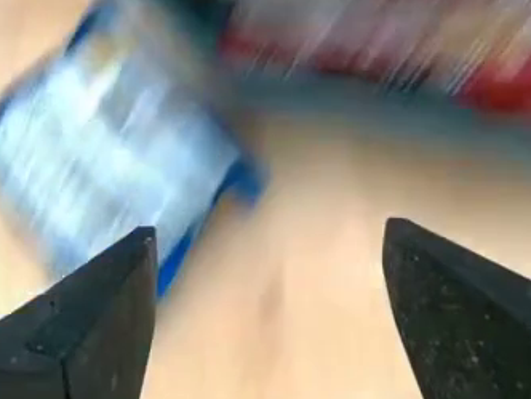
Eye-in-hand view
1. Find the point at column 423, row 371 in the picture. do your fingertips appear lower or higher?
Higher
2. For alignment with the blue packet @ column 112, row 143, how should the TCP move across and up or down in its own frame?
Left by 0.067 meters, down by 0.031 meters
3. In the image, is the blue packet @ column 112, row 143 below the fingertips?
No
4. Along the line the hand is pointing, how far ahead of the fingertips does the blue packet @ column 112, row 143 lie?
~0.174 meters
